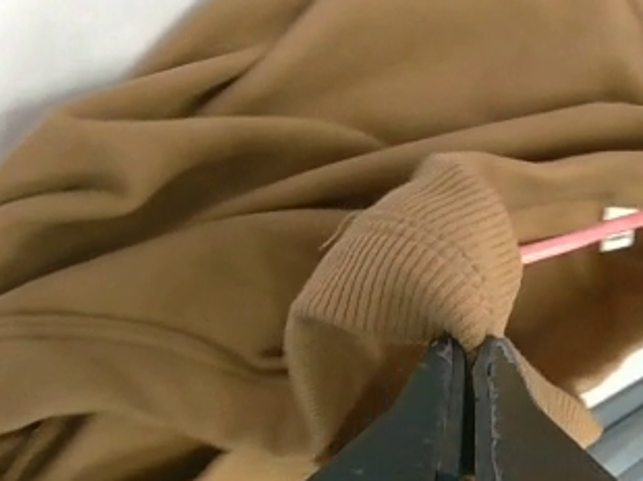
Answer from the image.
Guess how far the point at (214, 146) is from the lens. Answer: 8.2in
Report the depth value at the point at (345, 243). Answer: 6.0in
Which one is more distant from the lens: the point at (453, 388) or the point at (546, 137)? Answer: the point at (546, 137)
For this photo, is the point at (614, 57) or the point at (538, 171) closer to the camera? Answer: the point at (538, 171)
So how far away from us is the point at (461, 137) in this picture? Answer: 9.4in
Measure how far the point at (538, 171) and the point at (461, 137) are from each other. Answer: 1.0in
